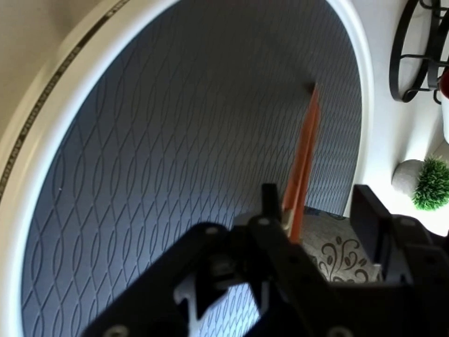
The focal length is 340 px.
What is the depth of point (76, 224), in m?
0.187
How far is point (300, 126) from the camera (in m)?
0.340
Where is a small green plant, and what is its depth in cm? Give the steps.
Location: (436, 185)
Opposite edges: (429, 210), (443, 160)
Size in the image = sqrt((443 - 429)**2 + (210 - 160)**2) = 52 px
Actual size ~ 10.8 cm
Distance from the camera = focal length * actual size / size in the image = 340 * 10.8 / 52 = 70.6 cm
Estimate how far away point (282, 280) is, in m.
0.088
